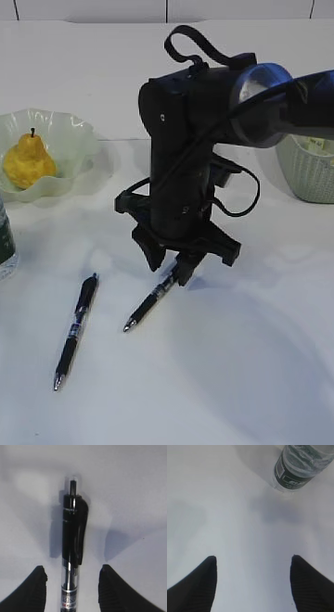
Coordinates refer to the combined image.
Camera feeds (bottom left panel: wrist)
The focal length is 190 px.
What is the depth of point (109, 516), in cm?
12.6
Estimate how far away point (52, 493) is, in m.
0.123
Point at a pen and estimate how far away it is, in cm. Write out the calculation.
Location: (73, 534)
Edge pixels: (61, 554), (82, 555)
Size in the image = √((82 - 61)² + (555 - 554)²) = 21 px
True size ≈ 1.4 cm
Distance = focal length × true size / size in the image = 190 × 1.4 / 21 = 12.7 cm
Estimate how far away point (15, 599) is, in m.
0.078
